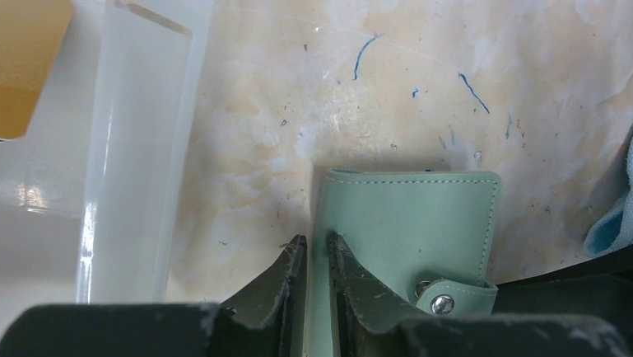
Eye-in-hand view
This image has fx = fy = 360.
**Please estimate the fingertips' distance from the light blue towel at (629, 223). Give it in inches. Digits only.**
6.2

